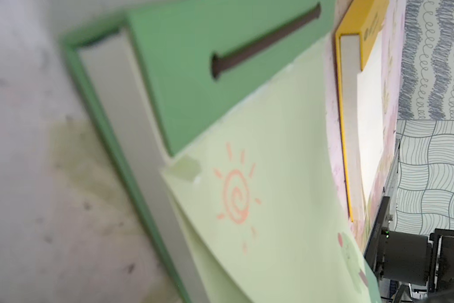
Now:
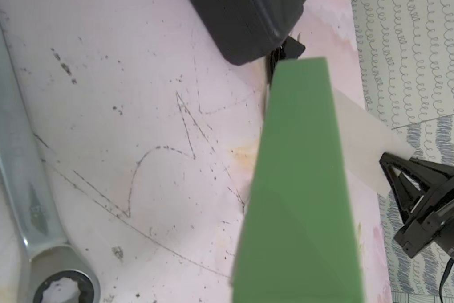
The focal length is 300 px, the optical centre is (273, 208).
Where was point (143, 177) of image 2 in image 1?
out of view
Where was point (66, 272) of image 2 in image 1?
out of view
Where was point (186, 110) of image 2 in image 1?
out of view
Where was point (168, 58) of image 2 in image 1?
out of view
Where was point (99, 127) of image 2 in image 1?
out of view
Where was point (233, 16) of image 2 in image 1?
out of view
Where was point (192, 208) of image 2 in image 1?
out of view
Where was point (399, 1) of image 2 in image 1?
out of view
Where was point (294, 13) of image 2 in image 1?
out of view
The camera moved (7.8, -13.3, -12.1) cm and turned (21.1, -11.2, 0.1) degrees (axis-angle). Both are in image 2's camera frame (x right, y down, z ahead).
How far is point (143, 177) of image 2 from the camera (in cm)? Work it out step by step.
Same point in image 1: out of view, so can't triangulate
Depth ≈ 20.9 cm
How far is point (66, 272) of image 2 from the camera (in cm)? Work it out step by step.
Same point in image 1: out of view, so can't triangulate
Depth ≈ 16.0 cm
